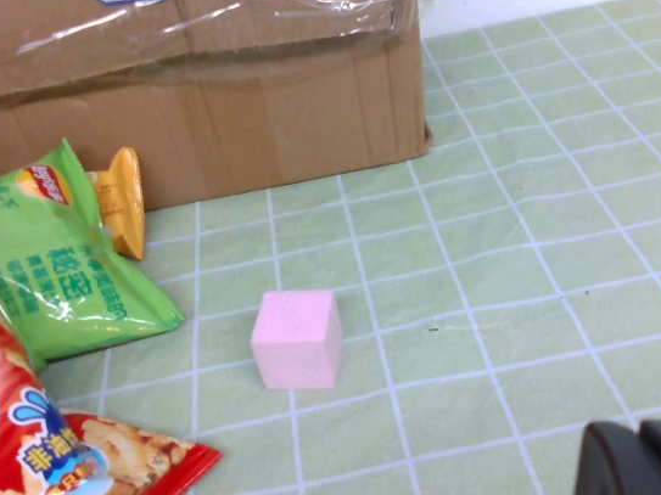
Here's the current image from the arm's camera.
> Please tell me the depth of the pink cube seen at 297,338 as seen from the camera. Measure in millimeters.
I'd estimate 351 mm.
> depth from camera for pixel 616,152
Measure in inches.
Approximately 19.2 in.
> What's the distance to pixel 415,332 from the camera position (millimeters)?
Estimated at 388 mm.
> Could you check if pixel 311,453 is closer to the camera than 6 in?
no
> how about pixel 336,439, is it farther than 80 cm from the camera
no
